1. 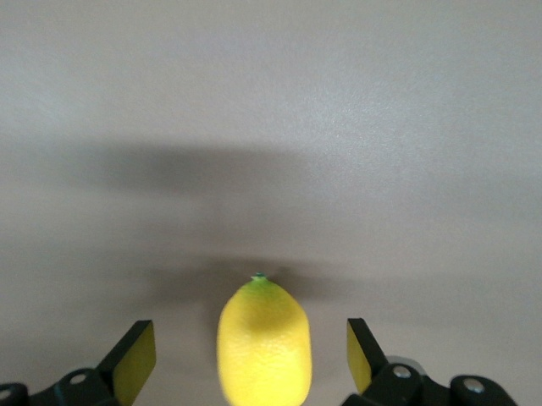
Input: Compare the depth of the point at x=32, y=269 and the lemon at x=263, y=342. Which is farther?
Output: The point at x=32, y=269, I'd say.
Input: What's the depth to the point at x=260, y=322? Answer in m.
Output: Close to 0.190 m.
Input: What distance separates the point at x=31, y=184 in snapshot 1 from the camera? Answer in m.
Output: Around 0.225 m.
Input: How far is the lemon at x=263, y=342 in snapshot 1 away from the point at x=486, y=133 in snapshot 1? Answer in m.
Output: About 0.195 m.
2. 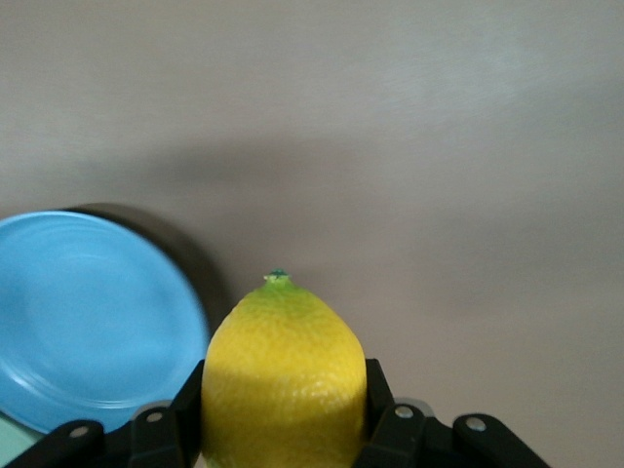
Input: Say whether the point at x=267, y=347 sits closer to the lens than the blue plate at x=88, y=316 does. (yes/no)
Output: Yes
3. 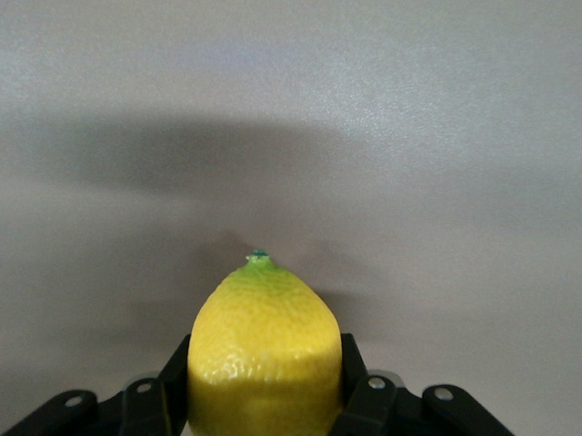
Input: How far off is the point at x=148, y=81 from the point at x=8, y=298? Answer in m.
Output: ~0.131 m
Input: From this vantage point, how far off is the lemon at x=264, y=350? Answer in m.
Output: Close to 0.115 m.
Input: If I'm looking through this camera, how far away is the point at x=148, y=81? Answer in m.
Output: It's about 0.151 m away.
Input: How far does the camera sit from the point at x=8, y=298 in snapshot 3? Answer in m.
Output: 0.176 m.
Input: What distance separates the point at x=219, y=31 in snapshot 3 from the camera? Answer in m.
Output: The depth is 0.146 m.
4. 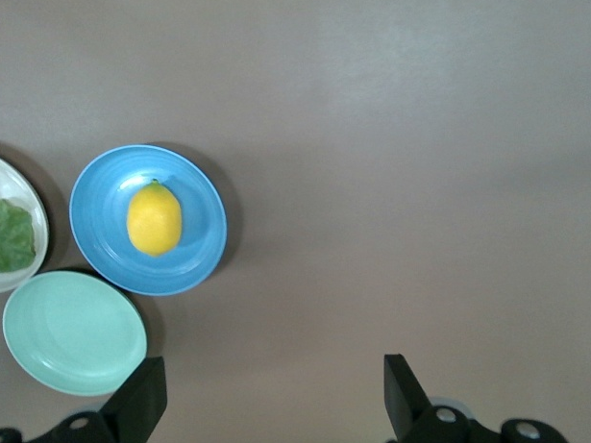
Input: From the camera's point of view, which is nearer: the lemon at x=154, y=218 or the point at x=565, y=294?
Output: It's the lemon at x=154, y=218.
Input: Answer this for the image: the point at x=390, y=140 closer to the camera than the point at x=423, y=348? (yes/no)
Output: Yes
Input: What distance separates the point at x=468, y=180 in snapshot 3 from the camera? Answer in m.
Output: I'd estimate 0.161 m.
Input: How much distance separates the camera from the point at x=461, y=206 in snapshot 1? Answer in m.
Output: Around 0.224 m.
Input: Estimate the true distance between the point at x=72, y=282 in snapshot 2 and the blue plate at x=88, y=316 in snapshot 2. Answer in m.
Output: Straight line: 0.030 m.
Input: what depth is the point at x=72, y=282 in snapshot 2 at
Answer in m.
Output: Somewhere near 0.294 m.
